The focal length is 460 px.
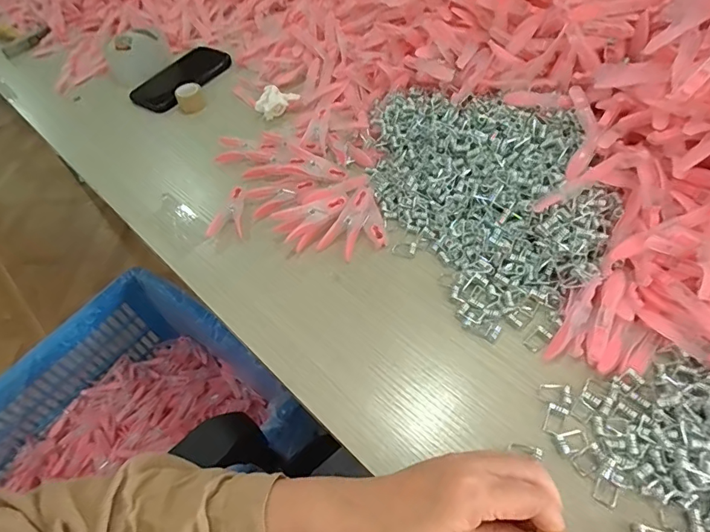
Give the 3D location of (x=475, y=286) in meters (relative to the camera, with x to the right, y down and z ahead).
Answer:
(0.107, 0.019, 0.409)

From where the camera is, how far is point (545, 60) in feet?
1.53

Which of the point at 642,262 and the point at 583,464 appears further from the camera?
the point at 642,262

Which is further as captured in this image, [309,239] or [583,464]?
[309,239]

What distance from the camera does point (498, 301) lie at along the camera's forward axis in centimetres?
40.0

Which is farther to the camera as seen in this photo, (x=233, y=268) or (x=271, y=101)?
(x=271, y=101)

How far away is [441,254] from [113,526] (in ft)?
1.07

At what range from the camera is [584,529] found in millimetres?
296

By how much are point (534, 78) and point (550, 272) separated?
0.21 meters

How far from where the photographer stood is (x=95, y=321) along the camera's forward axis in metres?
0.88

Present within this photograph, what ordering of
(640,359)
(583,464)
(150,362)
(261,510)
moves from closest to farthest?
(261,510) < (583,464) < (640,359) < (150,362)

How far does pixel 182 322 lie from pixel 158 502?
59.8cm

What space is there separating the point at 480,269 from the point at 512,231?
1.81 inches

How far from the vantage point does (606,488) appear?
1.006 ft

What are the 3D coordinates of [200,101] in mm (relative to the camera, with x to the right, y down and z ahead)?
(-216, -231, 644)

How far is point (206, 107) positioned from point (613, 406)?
598 millimetres

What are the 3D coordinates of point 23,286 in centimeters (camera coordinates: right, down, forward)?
(-98.8, 6.2, 137.1)

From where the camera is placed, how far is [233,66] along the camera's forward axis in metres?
0.70

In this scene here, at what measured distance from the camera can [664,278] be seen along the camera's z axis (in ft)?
1.19

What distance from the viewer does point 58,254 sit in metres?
1.40

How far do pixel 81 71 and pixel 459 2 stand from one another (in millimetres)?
597

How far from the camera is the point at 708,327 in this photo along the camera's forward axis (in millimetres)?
338

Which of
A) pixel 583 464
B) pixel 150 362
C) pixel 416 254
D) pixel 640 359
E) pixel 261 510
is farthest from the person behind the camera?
pixel 150 362
